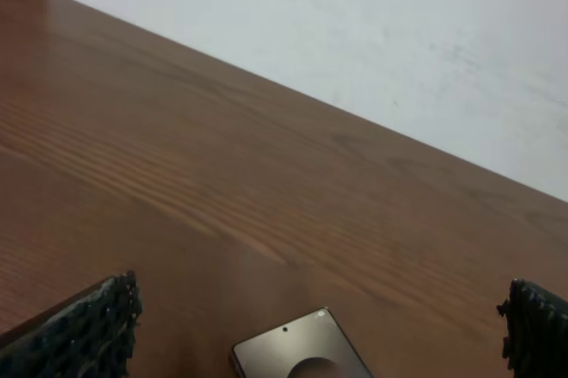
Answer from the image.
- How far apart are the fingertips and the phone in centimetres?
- 18.1 centimeters
